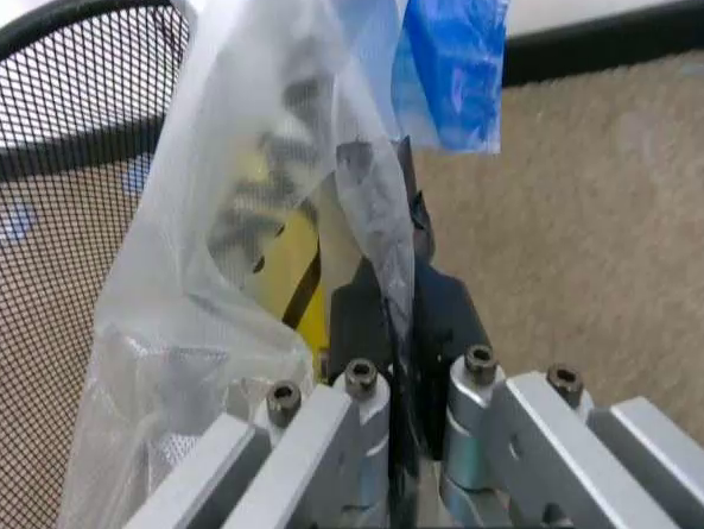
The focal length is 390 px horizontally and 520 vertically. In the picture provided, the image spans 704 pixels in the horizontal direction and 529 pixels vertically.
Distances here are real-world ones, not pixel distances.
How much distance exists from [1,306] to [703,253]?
0.87m

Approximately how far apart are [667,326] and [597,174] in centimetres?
13.0

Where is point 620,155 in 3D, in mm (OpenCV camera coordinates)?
(280, -85, 400)

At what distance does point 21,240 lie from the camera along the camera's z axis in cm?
60.9

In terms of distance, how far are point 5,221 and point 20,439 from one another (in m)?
0.33

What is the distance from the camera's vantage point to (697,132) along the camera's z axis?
15.27 inches

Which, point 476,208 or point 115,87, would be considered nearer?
point 476,208

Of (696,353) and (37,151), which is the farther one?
(37,151)

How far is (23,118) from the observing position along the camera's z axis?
0.61 m

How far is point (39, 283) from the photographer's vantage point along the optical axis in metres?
0.56

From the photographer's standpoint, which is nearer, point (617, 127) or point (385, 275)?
point (385, 275)

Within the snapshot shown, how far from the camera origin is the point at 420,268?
4.87 inches

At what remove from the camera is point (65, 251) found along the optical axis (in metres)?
0.57

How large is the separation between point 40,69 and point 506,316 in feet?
2.13

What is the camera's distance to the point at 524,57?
442 millimetres

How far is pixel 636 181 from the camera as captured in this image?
384 mm

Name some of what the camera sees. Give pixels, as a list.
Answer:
- blue handle [452, 65]

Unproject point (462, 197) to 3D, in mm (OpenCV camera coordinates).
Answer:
(123, -55, 426)
